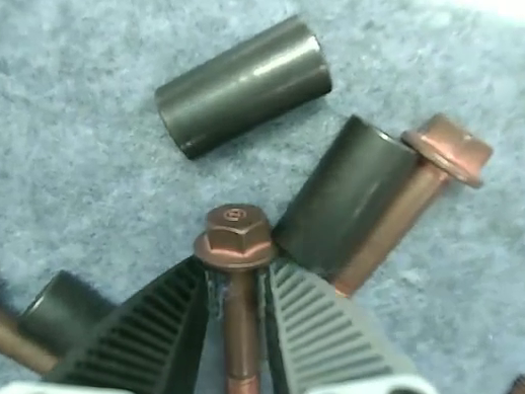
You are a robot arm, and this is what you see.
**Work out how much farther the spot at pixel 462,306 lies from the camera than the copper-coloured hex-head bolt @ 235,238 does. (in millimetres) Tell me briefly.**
It's 24 mm deeper.

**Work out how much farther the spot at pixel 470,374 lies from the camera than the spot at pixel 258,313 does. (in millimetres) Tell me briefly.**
It's 21 mm deeper.

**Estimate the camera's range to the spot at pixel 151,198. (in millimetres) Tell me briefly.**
110 mm.

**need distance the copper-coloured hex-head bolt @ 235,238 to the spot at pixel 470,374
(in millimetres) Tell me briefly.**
They're about 83 mm apart.

